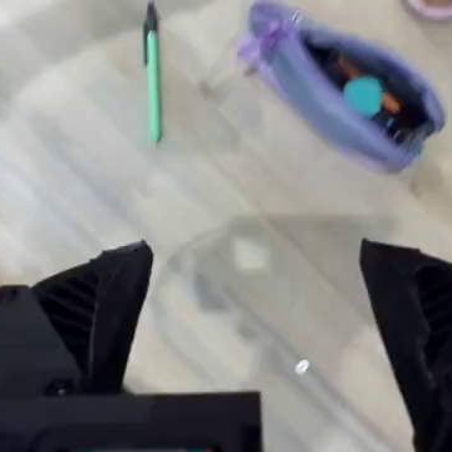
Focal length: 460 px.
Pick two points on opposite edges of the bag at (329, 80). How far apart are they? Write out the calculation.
Physical span ~ 20.6 cm
Endpoints: (249, 40), (433, 132)
Span in the image = sqrt((433 - 249)**2 + (132 - 40)**2) = 206 px
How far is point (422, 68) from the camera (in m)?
0.504
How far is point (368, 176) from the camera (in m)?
0.507
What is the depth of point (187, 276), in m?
0.504
